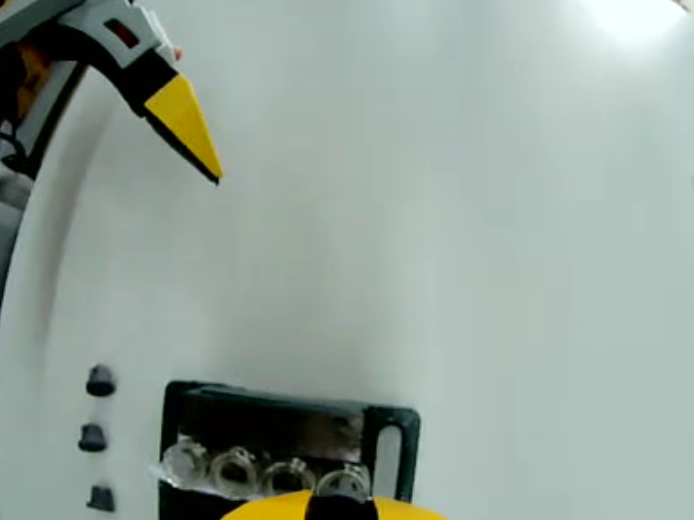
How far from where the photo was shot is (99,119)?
25.5 centimetres

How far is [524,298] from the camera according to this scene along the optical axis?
7.83 inches

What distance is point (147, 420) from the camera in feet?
0.59

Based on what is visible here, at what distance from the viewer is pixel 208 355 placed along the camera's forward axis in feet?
0.63

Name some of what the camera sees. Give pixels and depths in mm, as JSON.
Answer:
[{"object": "dark bench vise", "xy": [176, 513], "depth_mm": 159}]

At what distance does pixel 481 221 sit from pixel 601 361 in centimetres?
11.3

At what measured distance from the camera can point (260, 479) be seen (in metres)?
0.13

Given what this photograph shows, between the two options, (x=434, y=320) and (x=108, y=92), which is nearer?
(x=434, y=320)

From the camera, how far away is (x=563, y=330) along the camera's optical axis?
192 millimetres

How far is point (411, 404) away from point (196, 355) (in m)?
0.12

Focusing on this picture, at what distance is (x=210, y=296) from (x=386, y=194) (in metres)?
0.12

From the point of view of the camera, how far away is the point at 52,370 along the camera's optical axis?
18.9 cm

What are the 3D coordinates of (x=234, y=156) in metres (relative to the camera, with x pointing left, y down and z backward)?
(0.071, -0.068, -0.232)

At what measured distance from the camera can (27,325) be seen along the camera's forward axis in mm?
200

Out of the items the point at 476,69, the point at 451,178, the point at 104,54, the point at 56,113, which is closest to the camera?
the point at 104,54

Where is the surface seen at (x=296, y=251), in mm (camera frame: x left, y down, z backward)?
(28, -5, -209)

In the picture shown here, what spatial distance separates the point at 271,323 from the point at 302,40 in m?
0.22

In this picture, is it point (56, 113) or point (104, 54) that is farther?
point (56, 113)
